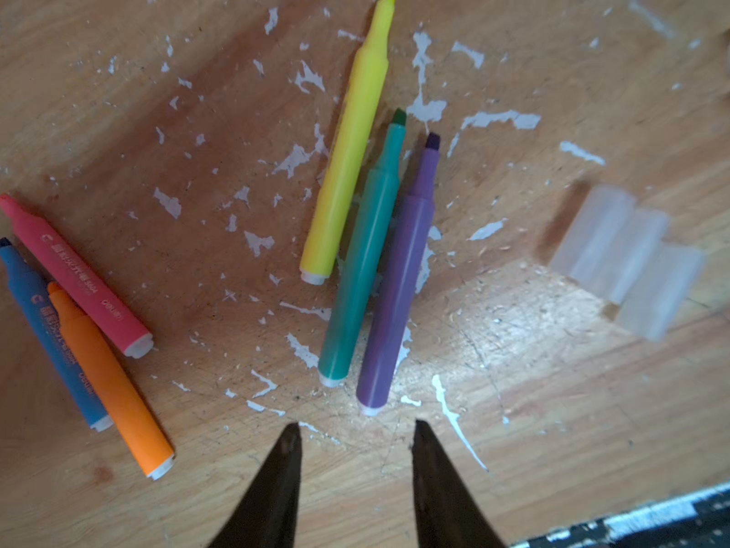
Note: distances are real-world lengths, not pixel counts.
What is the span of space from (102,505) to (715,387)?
0.342 m

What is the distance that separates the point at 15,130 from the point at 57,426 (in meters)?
0.176

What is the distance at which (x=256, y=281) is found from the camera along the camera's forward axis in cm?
16.1

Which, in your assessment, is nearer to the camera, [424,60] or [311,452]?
[424,60]

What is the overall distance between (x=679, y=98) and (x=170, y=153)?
231 mm

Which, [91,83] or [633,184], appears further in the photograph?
[91,83]

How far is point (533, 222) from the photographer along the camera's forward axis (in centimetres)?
13.9

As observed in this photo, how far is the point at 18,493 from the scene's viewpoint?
0.689 feet

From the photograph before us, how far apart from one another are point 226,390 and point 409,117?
166 mm

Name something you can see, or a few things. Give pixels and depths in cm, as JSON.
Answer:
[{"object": "paint-flecked wooden tabletop", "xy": [570, 428], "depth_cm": 15.0}, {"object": "pink pen", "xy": [75, 275], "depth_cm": 16.5}, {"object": "yellow pen", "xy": [348, 147], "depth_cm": 13.4}]

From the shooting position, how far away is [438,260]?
0.147 m

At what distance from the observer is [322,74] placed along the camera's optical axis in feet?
0.464

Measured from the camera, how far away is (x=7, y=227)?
0.592 feet

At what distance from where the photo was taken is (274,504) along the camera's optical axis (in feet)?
0.240

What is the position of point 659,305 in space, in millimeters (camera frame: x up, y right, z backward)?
(-11, 114, -125)

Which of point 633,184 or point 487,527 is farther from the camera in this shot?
point 633,184

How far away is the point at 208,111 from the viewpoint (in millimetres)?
152

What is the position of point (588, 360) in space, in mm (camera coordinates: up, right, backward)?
(-36, 100, -144)
